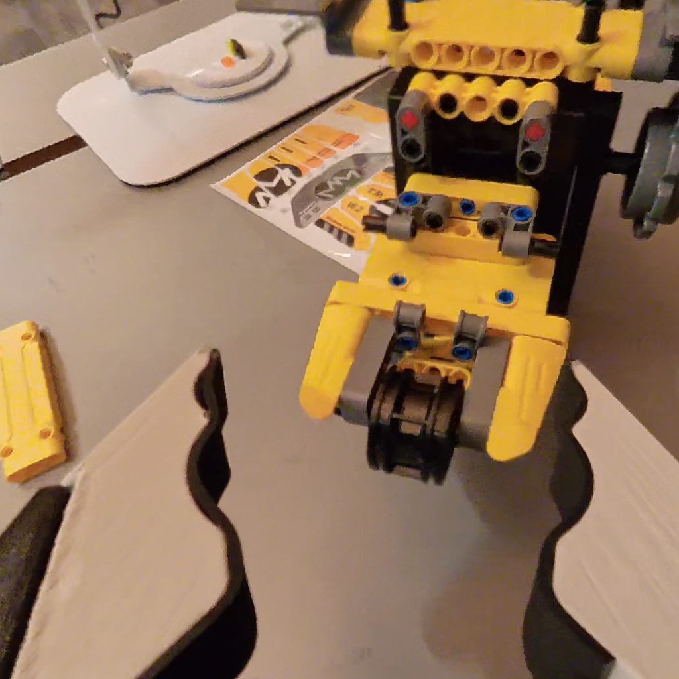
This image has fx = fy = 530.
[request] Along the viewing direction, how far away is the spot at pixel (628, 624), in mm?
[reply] About 60 millimeters from the camera.
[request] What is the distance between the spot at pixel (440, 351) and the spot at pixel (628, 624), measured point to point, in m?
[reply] ~0.095 meters
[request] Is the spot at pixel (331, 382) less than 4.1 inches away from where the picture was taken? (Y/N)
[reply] N
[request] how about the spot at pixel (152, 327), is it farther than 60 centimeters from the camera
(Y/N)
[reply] N
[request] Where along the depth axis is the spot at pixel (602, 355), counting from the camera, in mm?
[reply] About 216 millimeters from the camera.
